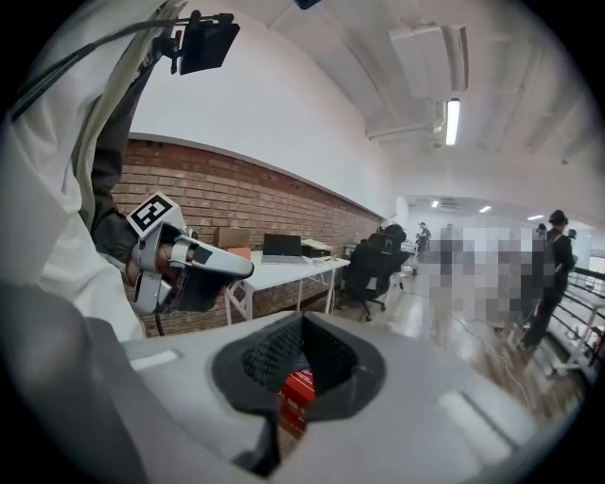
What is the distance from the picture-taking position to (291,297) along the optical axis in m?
1.55

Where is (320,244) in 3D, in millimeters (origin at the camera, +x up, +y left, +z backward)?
(-28, -146, -1169)

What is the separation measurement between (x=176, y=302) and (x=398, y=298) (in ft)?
8.81

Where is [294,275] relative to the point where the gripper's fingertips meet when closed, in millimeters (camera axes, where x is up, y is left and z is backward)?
(-115, 36, -570)

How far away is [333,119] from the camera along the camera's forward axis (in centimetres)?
147.7

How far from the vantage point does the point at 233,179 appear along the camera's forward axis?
95.8 centimetres

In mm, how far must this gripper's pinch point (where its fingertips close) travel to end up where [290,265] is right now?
744

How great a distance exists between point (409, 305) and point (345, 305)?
106.0 cm

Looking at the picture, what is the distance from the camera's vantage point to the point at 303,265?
2.850 ft

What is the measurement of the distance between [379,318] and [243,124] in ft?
7.68

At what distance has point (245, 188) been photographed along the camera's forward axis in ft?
3.39

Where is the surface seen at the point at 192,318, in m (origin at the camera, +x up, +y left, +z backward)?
(-0.579, 0.831, -0.829)

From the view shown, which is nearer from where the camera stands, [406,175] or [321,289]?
[321,289]

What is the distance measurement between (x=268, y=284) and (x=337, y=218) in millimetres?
1670

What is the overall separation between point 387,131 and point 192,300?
3.26m

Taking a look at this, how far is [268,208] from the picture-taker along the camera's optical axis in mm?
1211

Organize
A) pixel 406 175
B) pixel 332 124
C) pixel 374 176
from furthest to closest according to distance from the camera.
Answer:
pixel 406 175 → pixel 374 176 → pixel 332 124

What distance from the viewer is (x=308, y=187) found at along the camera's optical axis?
1.52 metres

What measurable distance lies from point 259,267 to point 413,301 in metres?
2.50

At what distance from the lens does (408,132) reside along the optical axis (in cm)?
185.2

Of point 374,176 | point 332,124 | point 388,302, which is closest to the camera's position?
point 332,124

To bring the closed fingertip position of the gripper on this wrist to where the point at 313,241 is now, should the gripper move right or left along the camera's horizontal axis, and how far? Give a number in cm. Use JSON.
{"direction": "right", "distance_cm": 9.2}

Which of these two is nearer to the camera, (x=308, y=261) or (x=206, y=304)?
(x=206, y=304)

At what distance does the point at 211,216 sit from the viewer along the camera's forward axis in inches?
34.86

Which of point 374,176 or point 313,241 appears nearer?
point 313,241

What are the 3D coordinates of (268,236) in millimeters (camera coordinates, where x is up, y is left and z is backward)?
(33, 271, -1103)

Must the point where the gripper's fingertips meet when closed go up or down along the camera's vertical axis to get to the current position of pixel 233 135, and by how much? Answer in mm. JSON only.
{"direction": "up", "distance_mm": 766}
